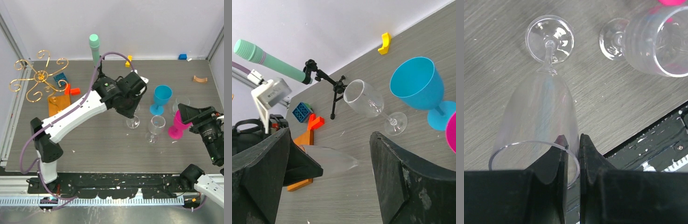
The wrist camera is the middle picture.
> what's the real distance the point at column 383, row 34 to the point at column 360, row 89
Answer in mm.
377 millimeters
> How far does the point at column 383, row 34 lie from the point of view of this shot, in mm?
734 millimeters
> Which is closer to where the photo was taken from, the point at column 235, row 162 or the point at column 434, row 148?
The point at column 235, row 162
> How far is the point at column 349, row 177 beyond the point at column 353, row 93 as seen from the camera, in mm?
113 millimeters
> In this image, is the point at column 444, row 136 over 900 millimeters away from the camera?
Nope
> how far away is the point at column 349, row 177 from the point at column 444, row 136
Answer in mm.
271 millimeters
> the depth at the point at column 360, row 89, in mm?
452 millimeters
